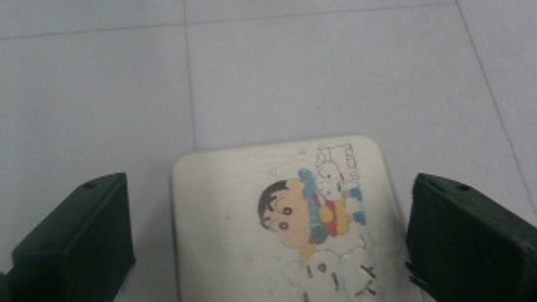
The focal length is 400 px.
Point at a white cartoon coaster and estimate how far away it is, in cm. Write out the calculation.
Position in the image: (303, 299)
Edges: (179, 271), (405, 245)
Apparent size = √((405 - 179)² + (271 - 245)²) = 227 px
Real size ≈ 5.7 cm
Distance = focal length × real size / apparent size = 400 × 5.7 / 227 = 10.0 cm
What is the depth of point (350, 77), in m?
0.122
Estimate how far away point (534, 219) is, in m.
0.107
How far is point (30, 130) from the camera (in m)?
0.116
